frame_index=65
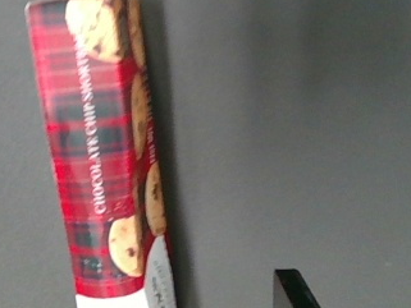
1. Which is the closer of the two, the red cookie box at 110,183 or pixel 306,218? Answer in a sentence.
Measured from the camera, the closer of the red cookie box at 110,183 and pixel 306,218 is the red cookie box at 110,183.
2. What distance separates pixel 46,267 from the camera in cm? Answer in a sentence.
The depth at pixel 46,267 is 34.2 cm.
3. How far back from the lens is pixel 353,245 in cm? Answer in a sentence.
The depth of pixel 353,245 is 34.7 cm.
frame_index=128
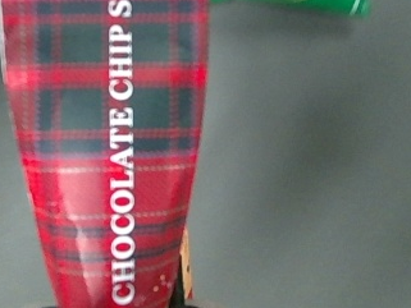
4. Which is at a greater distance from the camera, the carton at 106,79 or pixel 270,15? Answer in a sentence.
Looking at the carton at 106,79 and pixel 270,15, the one further back is pixel 270,15.
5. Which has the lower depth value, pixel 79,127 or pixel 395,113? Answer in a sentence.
When pixel 79,127 and pixel 395,113 are compared by distance to the camera, the closer is pixel 79,127.
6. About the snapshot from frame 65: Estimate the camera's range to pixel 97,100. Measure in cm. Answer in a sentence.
The depth of pixel 97,100 is 22.4 cm.
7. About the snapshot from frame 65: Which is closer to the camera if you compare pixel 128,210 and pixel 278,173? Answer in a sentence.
The nearer to the camera, of pixel 128,210 and pixel 278,173, is pixel 128,210.
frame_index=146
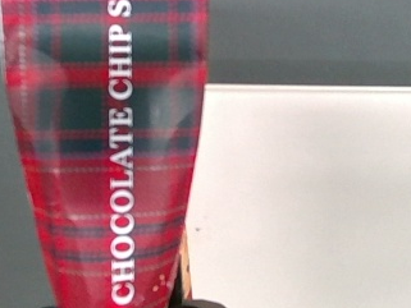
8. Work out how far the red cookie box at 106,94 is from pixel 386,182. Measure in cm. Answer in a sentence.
The estimated distance from pixel 386,182 to the red cookie box at 106,94 is 41.7 cm.
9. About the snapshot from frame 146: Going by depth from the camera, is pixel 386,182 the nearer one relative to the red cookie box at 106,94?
nope
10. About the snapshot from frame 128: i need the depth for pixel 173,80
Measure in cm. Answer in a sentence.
From the lens, pixel 173,80 is about 9.6 cm away.
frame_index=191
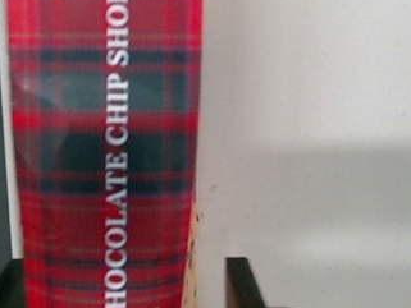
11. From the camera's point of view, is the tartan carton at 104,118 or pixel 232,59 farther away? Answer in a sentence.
Of pixel 232,59 and the tartan carton at 104,118, the one sitting further away is pixel 232,59.
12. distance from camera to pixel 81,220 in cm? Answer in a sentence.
Pixel 81,220 lies at roughly 10.7 cm from the camera.
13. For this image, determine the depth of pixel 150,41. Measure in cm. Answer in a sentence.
Pixel 150,41 lies at roughly 10.0 cm from the camera.
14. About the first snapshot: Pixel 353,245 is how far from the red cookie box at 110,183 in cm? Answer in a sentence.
The vector from the red cookie box at 110,183 to pixel 353,245 has a length of 18.9 cm.
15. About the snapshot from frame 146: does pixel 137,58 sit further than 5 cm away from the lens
yep
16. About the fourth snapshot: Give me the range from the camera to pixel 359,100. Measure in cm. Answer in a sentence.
Pixel 359,100 lies at roughly 19.6 cm from the camera.
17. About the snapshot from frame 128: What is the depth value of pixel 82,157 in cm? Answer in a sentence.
The range from the camera to pixel 82,157 is 9.6 cm.
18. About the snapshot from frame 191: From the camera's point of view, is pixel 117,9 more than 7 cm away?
yep
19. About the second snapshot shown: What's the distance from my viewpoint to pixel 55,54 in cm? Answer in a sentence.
Seen from the camera, pixel 55,54 lies at a depth of 9.2 cm.
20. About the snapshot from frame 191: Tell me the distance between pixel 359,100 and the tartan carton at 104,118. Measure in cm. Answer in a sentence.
Taking depth into account, pixel 359,100 and the tartan carton at 104,118 are 12.4 cm apart.
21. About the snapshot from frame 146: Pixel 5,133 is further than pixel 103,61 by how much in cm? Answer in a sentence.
The depth of pixel 5,133 exceeds that of pixel 103,61 by 31.2 cm.
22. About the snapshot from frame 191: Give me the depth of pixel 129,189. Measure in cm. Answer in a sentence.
The camera sees pixel 129,189 at a depth of 10.7 cm.
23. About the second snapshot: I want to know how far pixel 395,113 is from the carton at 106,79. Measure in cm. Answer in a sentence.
Measured in 3D, the distance from pixel 395,113 to the carton at 106,79 is 45.7 cm.
